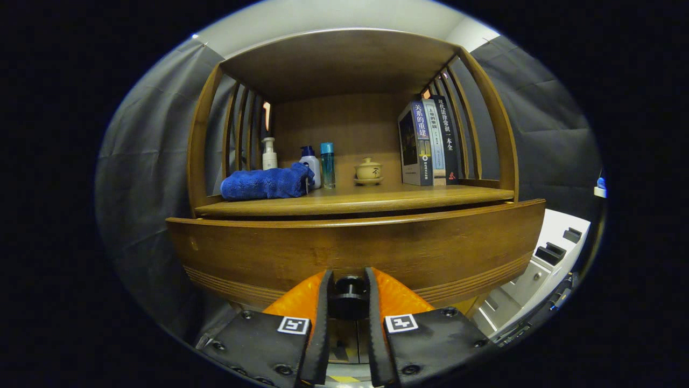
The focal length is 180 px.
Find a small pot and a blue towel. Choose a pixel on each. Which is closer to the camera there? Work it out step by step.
Small pot: pixel (369, 170), depth ~ 48.8 cm
Blue towel: pixel (276, 182), depth ~ 29.2 cm
Comparison: 29.2 < 48.8
Closer: blue towel
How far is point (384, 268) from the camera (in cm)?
15.8
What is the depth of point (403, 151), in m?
0.52
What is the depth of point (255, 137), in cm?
44.0
